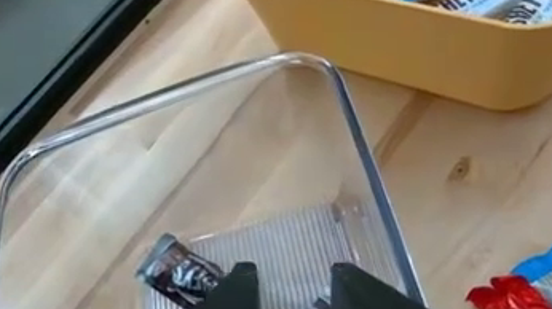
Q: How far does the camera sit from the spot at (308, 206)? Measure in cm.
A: 29.1 centimetres
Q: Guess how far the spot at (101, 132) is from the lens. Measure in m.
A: 0.366 metres
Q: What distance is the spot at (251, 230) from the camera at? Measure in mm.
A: 292 millimetres
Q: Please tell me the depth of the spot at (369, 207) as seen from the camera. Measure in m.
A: 0.279 metres
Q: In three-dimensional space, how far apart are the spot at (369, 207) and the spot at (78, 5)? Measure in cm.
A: 190.7 centimetres
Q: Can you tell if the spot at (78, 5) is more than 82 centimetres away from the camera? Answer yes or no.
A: Yes
